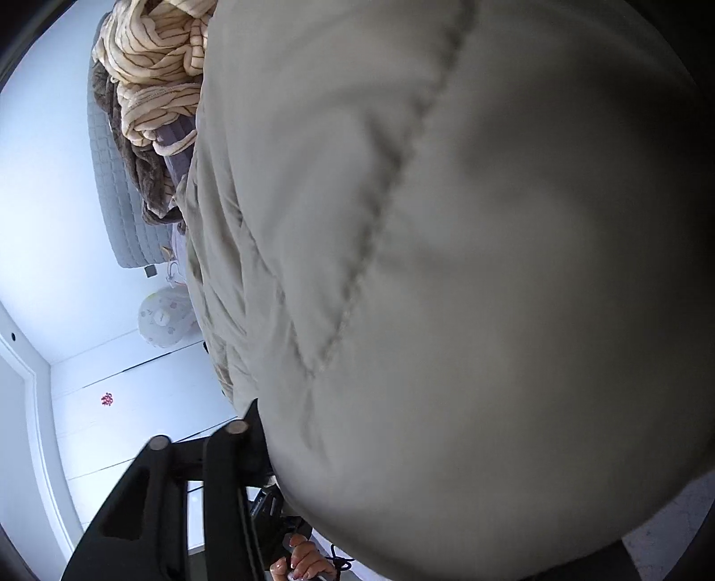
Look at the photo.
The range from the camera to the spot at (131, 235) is 1242 mm.
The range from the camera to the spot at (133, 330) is 1939 mm.
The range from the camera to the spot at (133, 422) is 1484 mm.
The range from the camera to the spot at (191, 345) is 2110 mm.
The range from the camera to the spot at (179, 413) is 1700 mm.
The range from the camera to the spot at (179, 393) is 1800 mm.
